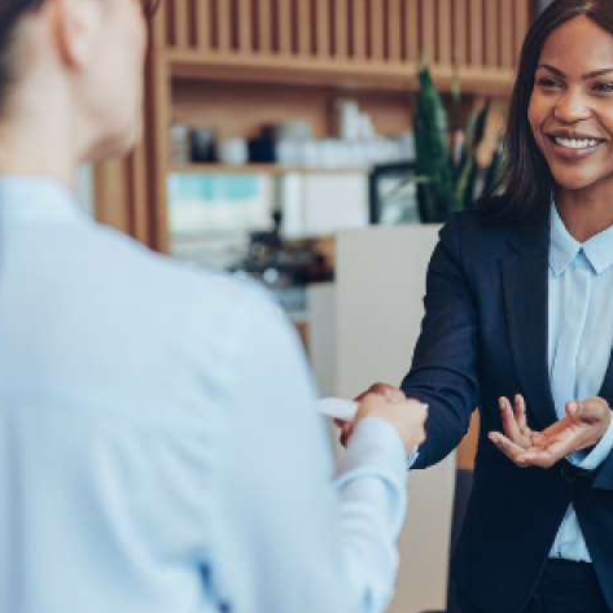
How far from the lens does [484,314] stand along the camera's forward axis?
5.65ft

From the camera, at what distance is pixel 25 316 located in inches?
26.0

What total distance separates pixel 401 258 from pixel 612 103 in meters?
1.73

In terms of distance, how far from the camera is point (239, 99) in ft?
21.1

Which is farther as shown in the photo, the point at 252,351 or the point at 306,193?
the point at 306,193

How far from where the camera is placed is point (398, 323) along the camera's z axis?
3.38 m

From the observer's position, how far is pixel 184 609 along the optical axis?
0.69 meters

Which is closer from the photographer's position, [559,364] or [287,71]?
[559,364]

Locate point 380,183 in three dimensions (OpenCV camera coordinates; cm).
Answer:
(34, -56, 539)

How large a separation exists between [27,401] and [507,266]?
119cm

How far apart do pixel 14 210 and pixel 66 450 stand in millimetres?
156

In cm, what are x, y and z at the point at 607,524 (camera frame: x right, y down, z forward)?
(41, 29, 160)

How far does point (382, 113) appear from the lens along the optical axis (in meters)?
7.09

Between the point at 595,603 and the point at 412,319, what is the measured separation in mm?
1786

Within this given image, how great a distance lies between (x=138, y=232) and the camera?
5.64 m

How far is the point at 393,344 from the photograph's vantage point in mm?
3398

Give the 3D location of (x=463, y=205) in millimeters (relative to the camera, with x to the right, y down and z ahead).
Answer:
(445, -287, 3369)

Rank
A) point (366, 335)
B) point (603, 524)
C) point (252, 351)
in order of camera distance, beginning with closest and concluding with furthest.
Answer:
point (252, 351)
point (603, 524)
point (366, 335)

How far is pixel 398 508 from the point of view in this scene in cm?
89

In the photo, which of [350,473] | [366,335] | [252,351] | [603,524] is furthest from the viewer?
[366,335]

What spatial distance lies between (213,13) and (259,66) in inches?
13.8

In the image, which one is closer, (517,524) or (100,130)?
(100,130)

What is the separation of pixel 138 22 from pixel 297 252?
17.6 ft
